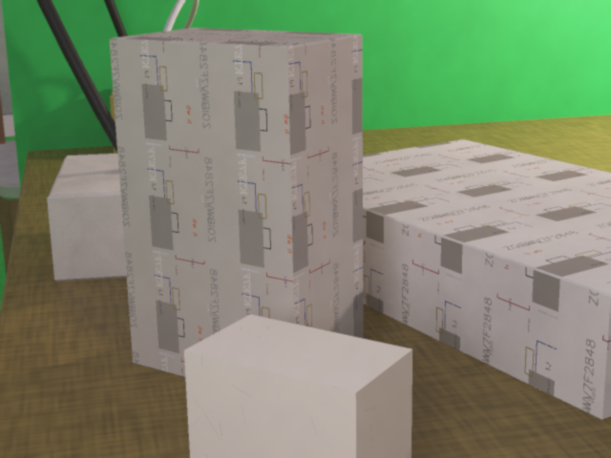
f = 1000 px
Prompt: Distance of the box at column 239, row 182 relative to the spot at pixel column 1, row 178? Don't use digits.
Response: one hundred forty-one centimetres

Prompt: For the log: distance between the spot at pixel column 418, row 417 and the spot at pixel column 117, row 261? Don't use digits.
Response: twenty-six centimetres

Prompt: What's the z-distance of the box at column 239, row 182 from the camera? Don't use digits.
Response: forty-three centimetres

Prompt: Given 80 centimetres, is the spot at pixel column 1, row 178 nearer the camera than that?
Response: no

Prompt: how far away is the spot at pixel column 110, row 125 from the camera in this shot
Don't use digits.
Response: sixty-six centimetres

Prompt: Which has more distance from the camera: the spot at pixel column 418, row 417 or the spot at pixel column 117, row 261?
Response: the spot at pixel column 117, row 261

